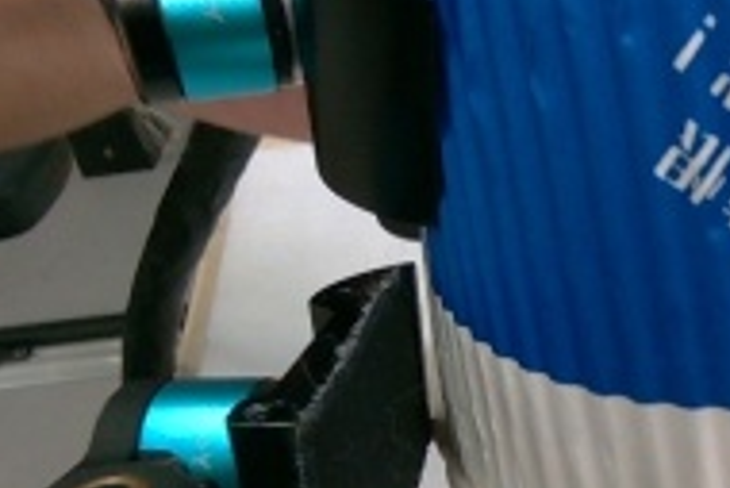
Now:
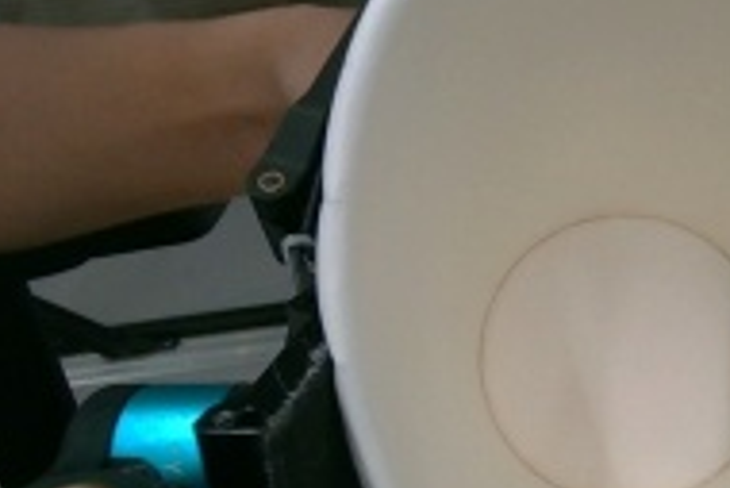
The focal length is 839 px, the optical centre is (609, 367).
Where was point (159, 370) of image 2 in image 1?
[15, 382]
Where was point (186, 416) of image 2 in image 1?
on the gripper
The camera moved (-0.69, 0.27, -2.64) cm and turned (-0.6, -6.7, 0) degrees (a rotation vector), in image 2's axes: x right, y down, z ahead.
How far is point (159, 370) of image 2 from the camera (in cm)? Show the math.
Match in image 1: (15, 382)
Lens distortion: small
Without the rotation = (15, 382) rotated by (0.6, 6.7, 0) degrees = (152, 372)
Disparity in x = 152 - 159 = -7 px, too small to triangulate
Depth ~ 168.5 cm
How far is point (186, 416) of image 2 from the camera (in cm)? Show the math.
Match in image 1: it moves with the camera, so can't triangulate
Depth ~ 8.3 cm
